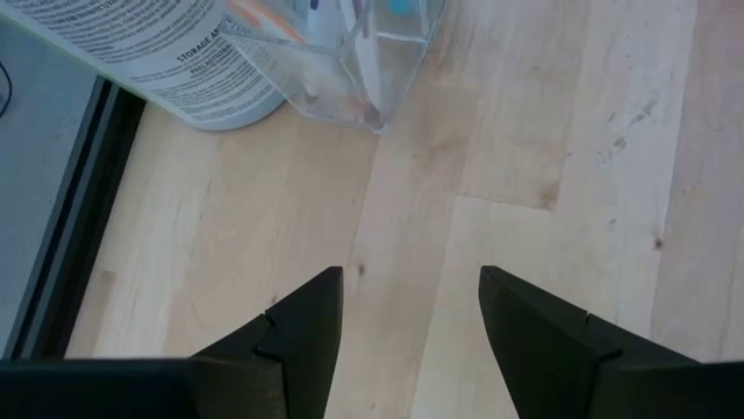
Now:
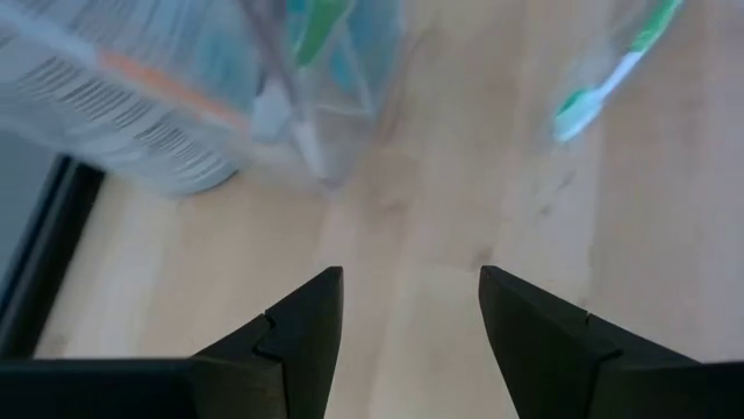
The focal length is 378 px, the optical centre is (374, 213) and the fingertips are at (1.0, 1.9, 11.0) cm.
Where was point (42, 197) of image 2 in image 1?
[86, 124]
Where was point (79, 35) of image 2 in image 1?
out of view
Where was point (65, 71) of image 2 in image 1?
out of view
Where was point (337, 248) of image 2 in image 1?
[385, 189]
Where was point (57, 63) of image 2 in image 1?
out of view
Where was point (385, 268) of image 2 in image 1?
[436, 209]
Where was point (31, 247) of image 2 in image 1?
[77, 181]
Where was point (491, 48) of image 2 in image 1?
out of view
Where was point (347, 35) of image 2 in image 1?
out of view
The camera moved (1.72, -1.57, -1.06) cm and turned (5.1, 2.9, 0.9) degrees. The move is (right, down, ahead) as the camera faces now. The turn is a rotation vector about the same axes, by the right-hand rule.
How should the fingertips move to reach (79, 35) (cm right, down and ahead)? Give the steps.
Same point in image 1: out of view, so can't triangulate
Depth by eye ≈ 12.4 cm
Right of the camera = (x - centre x) × depth / focal length = (79 - 374) × 12.4 / 378 = -9.7 cm
Down from the camera = (y - centre y) × depth / focal length = (35 - 213) × 12.4 / 378 = -5.8 cm
From the fingertips = (right, down, depth) - fingertips = (-9.7, -5.8, 12.4) - (1.0, 1.9, 11.0) = (-10.7, -7.7, 1.4) cm
If I closed now, would that point be between the fingertips? no
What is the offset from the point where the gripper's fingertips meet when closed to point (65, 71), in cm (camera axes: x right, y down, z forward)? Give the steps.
Same point in image 1: out of view, so can't triangulate
Depth by eye ≈ 12.9 cm
Right of the camera ≈ -10.7 cm
Down from the camera ≈ -4.9 cm
From the fingertips = (right, down, depth) - fingertips = (-10.7, -4.9, 12.9) - (1.0, 1.9, 11.0) = (-11.7, -6.8, 1.9) cm
If I closed now, would that point be between the fingertips? no
